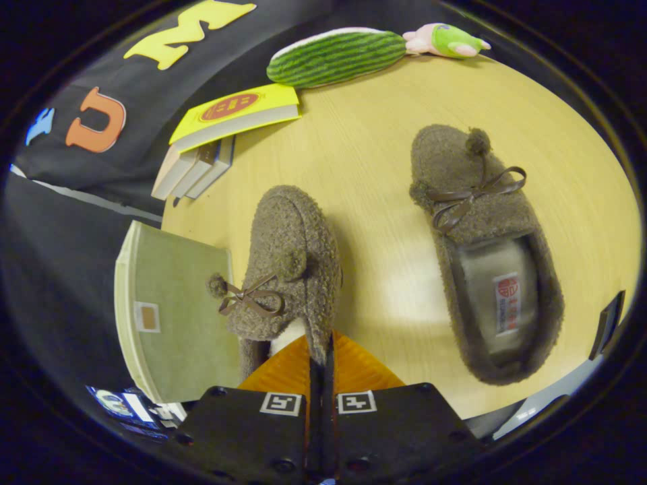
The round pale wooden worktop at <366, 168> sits 25.7 cm from the camera.
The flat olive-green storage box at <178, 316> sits 21.7 cm from the camera.
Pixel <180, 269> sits 25.0 cm from the camera.
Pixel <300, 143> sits 33.8 cm from the camera.
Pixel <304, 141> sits 33.4 cm from the camera.
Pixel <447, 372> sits 14.6 cm from the camera.
